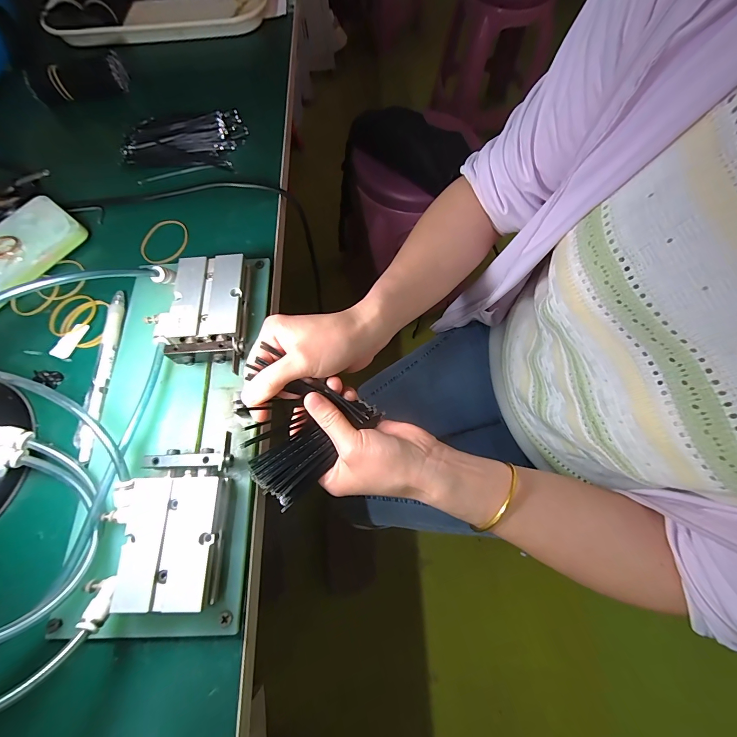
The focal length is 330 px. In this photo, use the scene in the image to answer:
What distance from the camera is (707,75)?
144mm

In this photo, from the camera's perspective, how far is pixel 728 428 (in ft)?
0.52

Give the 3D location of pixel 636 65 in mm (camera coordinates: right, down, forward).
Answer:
(130, -147, 162)

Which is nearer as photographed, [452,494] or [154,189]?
[452,494]

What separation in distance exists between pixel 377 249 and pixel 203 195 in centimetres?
48.7

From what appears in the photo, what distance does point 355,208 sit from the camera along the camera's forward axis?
2.886 feet

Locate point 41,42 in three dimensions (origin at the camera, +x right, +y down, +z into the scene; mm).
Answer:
(-429, -427, 437)

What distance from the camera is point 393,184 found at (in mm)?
710

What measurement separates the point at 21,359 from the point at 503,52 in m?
1.85

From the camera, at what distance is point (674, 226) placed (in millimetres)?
162

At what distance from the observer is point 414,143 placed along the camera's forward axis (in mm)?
705

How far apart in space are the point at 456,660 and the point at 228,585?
0.94 metres

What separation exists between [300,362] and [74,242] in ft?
0.90

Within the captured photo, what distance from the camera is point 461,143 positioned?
0.70 m

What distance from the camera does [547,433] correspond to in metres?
0.35

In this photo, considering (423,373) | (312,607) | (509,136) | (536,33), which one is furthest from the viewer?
(536,33)

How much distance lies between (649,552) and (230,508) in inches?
11.34

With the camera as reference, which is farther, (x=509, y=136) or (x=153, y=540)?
(x=509, y=136)

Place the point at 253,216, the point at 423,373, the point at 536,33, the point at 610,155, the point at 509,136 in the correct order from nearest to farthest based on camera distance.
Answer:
the point at 610,155
the point at 509,136
the point at 253,216
the point at 423,373
the point at 536,33

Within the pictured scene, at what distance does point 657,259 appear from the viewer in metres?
0.17

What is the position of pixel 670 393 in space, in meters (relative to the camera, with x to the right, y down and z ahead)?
(0.165, 0.014, 0.182)

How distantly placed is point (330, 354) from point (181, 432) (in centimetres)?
13.8

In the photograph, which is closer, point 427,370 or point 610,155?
point 610,155
